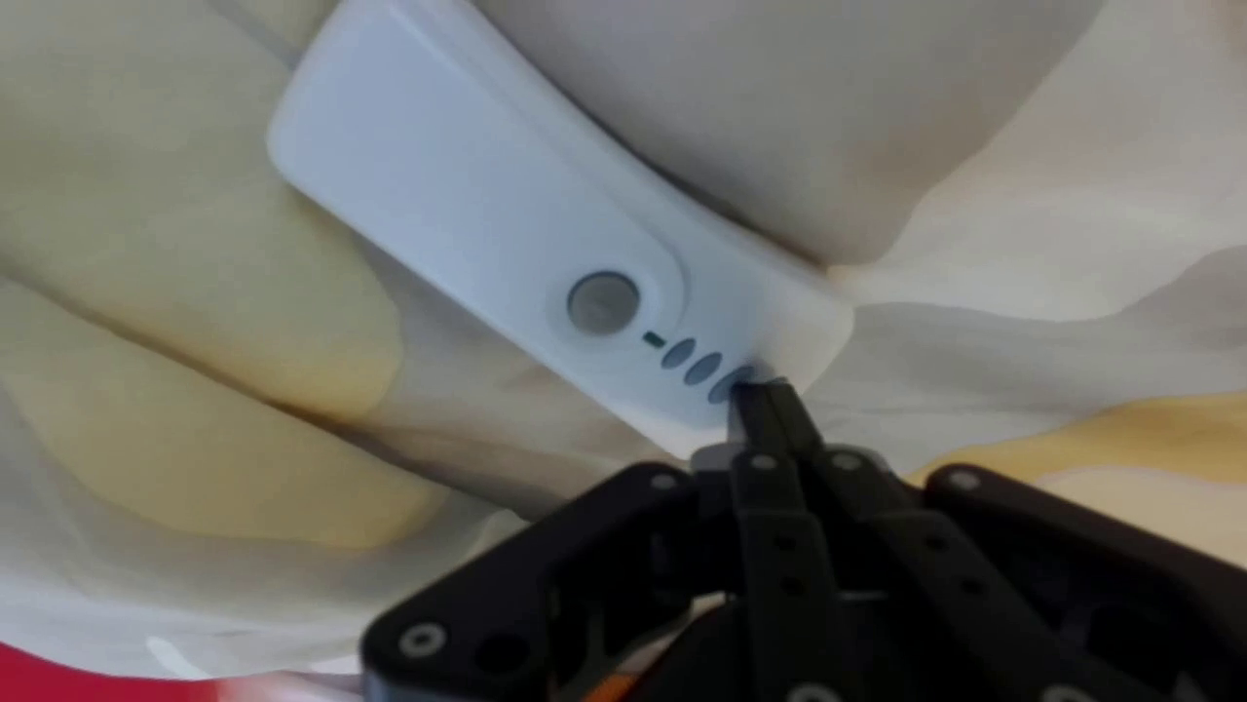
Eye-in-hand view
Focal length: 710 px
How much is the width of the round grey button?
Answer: It measures about 0.6 inches.
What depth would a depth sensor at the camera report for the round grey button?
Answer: I'd say 5.8 inches.
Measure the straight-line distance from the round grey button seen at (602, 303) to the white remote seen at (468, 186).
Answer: That's roughly 1.4 inches.
